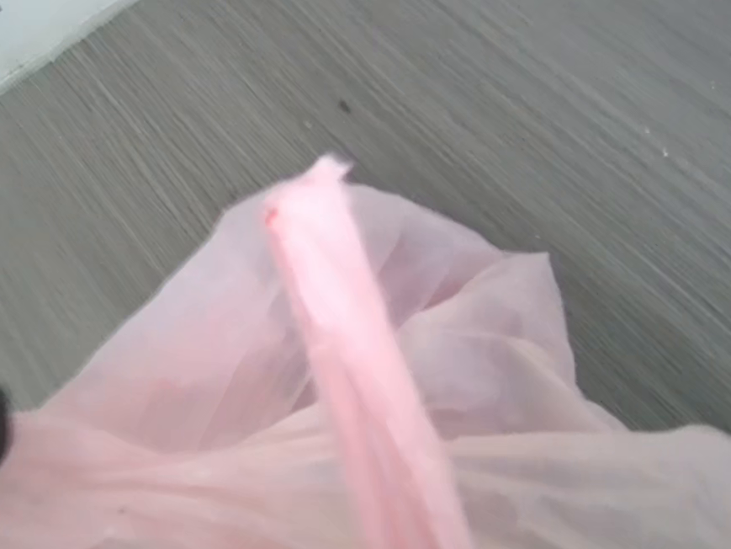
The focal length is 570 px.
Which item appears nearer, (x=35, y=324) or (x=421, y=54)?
(x=35, y=324)

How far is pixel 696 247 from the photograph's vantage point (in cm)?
32.0

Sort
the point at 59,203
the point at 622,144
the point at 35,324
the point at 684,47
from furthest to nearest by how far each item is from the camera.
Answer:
the point at 684,47, the point at 622,144, the point at 59,203, the point at 35,324

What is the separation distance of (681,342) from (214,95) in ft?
0.889

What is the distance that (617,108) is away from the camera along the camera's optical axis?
35.0cm

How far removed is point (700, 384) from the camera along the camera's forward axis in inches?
11.45

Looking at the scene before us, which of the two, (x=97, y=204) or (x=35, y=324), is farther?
(x=97, y=204)

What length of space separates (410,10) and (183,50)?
0.140 metres

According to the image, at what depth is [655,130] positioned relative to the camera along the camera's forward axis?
1.135 ft

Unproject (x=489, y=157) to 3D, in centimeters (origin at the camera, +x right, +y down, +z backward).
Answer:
(6.2, -5.8, -33.1)

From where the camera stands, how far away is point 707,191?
33.4 centimetres

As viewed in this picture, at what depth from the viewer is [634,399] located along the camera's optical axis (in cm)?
28.4

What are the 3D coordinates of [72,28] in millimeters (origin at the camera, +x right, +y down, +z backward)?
(-223, -174, -405)

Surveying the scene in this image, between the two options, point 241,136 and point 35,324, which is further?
point 241,136

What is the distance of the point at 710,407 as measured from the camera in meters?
0.287

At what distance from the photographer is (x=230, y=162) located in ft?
1.031

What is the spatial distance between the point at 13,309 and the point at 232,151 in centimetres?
14.4

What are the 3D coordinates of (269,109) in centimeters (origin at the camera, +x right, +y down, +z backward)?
(-5.9, -8.9, -33.0)

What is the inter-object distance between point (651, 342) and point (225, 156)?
0.762 ft

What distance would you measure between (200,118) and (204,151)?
0.071 feet

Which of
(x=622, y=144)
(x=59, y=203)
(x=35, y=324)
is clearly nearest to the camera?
(x=35, y=324)

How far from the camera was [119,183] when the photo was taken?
11.86 inches

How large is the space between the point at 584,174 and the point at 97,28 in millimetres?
298
